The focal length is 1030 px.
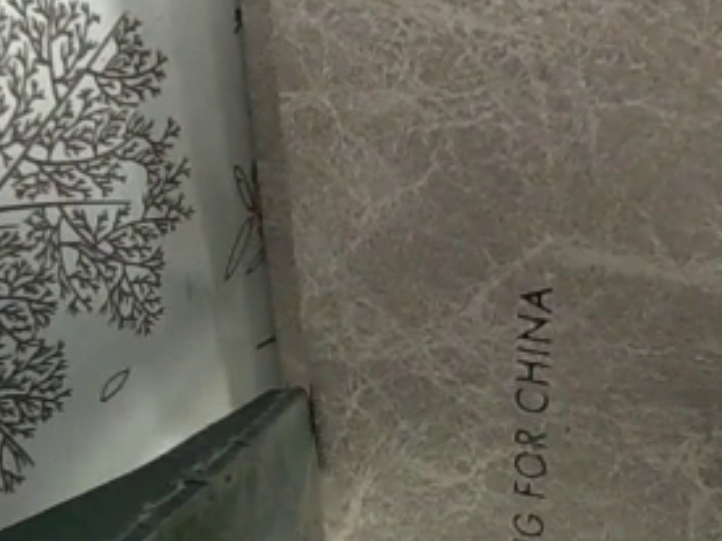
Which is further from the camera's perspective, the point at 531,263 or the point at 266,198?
the point at 266,198

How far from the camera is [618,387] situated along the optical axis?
0.130m

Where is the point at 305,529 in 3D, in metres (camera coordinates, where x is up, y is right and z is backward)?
(-0.043, -0.009, -0.174)

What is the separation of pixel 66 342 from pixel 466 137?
0.183 ft

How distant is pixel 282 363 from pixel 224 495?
5.4 cm

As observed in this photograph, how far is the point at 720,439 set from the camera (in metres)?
0.126

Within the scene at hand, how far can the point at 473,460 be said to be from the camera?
0.144 m

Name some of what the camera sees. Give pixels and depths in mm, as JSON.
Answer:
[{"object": "tan case", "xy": [550, 329], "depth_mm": 131}]

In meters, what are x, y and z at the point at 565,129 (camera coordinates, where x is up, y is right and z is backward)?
(0.017, 0.024, -0.119)

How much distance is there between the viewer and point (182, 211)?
15.0 centimetres

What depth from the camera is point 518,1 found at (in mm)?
115

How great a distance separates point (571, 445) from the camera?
136 mm

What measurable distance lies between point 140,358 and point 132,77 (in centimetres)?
3.8

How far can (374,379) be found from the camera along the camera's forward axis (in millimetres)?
146

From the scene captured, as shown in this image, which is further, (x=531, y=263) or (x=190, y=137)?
(x=190, y=137)

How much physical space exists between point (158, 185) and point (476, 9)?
52 millimetres

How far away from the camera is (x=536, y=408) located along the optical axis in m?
0.136
